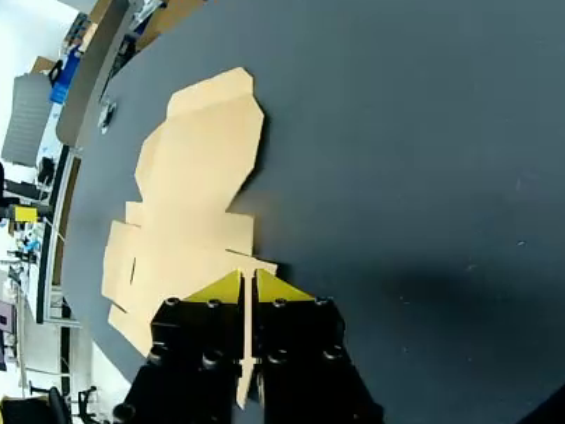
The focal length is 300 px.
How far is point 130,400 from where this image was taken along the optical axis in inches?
2.06

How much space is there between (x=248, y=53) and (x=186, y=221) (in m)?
0.23

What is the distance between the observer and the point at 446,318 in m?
0.17

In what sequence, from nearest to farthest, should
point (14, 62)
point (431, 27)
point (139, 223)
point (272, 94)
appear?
point (431, 27), point (272, 94), point (139, 223), point (14, 62)

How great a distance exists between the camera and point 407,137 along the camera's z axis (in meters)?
0.20

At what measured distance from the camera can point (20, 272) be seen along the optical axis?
1.44 meters

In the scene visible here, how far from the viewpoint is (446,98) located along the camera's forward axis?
0.18m

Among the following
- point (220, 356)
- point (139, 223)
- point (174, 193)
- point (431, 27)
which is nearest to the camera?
point (220, 356)

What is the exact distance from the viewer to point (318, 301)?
0.09 metres

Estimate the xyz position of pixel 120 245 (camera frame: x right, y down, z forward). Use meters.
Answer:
(-0.265, 0.064, 0.437)

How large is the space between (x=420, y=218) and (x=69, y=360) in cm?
410.3

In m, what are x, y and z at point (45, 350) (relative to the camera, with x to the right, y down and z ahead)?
(-2.750, 1.853, 2.426)

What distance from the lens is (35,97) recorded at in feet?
6.66

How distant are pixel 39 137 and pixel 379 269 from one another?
122.20 inches

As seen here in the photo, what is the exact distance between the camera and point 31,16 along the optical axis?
6.165ft

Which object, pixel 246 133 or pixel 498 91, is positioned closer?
pixel 498 91

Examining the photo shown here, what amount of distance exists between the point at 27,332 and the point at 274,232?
12.464ft

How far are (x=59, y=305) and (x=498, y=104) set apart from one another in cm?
356.2

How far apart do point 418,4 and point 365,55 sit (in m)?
0.08

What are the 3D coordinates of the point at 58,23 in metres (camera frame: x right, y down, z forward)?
(-2.623, -2.141, 2.166)

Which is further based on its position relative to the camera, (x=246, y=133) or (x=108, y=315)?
(x=108, y=315)

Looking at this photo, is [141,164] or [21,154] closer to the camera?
[141,164]

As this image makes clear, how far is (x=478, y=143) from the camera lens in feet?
0.55
